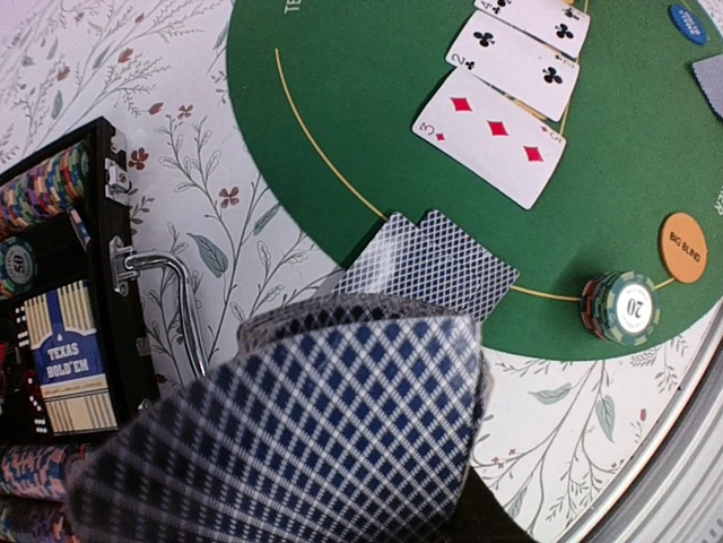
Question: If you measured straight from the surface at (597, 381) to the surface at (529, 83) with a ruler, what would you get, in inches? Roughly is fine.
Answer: 8 in

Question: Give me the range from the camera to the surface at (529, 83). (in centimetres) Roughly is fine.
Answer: 22 cm

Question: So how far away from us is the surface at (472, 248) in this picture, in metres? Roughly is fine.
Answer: 0.20 m

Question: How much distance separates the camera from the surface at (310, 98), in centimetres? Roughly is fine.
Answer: 22 cm

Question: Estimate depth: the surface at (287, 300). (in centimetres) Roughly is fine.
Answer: 21 cm

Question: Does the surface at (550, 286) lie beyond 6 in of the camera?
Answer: yep

